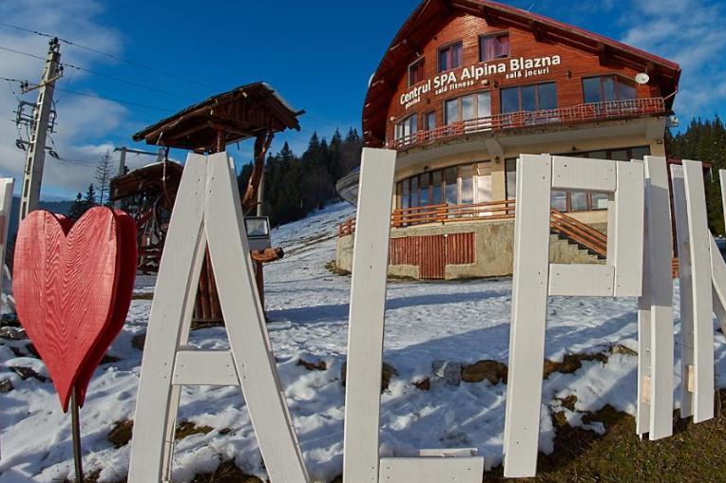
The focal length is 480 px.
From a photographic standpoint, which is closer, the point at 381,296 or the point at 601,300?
the point at 381,296

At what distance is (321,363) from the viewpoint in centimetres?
548

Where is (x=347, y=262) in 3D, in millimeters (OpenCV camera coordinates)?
(-445, 846, 22522)

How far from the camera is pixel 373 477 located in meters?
3.52

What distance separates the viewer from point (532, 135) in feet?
64.1

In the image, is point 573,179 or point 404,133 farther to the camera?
point 404,133

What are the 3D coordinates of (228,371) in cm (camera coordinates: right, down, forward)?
(-86, 87, 361)

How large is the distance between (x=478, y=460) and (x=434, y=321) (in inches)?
180

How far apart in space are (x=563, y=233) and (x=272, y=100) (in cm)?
1179

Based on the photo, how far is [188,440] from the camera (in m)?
4.27

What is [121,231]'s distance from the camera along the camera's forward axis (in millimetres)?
3639

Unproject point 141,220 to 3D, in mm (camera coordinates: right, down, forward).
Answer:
(-7586, -881, 19063)

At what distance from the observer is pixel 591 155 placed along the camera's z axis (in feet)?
61.9

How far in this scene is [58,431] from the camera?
4586 millimetres

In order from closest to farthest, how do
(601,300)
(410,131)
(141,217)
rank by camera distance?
1. (601,300)
2. (141,217)
3. (410,131)

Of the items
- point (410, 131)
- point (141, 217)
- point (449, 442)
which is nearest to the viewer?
point (449, 442)

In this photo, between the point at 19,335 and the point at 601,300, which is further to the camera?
the point at 601,300

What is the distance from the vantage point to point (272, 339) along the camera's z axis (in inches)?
280

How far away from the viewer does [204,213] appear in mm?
3643

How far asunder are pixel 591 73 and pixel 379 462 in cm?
2113

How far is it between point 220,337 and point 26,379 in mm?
1974

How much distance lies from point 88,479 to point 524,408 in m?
3.16

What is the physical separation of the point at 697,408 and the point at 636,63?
65.0 feet
